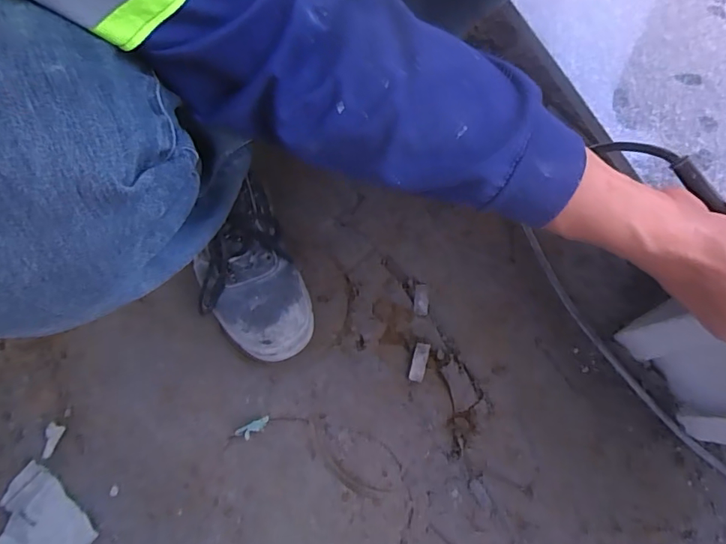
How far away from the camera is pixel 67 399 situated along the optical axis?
54.4cm

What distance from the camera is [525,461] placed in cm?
54.4

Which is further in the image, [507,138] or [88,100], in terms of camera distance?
[507,138]

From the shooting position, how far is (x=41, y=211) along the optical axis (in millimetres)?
145

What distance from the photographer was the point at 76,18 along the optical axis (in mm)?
169

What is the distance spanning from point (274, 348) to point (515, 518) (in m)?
0.33

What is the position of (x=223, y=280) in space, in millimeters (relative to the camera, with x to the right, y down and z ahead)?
(-157, 9, 525)

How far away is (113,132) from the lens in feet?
0.53

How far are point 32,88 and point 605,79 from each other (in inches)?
18.47

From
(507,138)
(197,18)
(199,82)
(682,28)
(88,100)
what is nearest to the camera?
(88,100)

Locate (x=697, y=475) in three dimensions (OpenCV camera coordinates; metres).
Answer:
(0.376, 0.229, 0.539)

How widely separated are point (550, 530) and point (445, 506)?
0.11 m

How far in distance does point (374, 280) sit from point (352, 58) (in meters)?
0.37

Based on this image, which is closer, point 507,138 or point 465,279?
point 507,138

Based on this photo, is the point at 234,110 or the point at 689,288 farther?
the point at 689,288

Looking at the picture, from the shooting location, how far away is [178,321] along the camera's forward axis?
580 mm

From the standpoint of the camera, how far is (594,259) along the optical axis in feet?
2.07

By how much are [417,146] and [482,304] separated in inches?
14.03

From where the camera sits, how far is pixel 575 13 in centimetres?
46.8

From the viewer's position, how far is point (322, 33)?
9.76 inches

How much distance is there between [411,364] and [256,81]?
1.316 ft

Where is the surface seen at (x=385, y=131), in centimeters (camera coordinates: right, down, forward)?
(1.3, -8.1, 26.9)

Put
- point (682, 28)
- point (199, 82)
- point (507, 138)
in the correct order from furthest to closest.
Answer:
point (682, 28)
point (507, 138)
point (199, 82)
